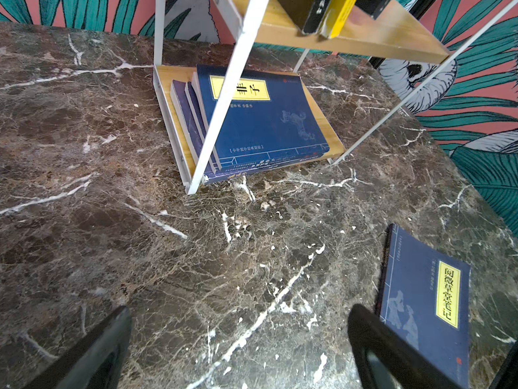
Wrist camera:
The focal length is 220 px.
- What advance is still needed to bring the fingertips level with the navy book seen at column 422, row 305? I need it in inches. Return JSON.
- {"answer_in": 6.2}
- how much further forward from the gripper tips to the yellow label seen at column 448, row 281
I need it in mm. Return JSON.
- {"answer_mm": 192}
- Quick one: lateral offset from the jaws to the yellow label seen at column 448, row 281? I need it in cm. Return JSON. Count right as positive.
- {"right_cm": 34.4}
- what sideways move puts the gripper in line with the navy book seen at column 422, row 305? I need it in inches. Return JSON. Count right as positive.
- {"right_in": 10.9}
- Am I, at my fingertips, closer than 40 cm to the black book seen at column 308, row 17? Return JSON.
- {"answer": true}
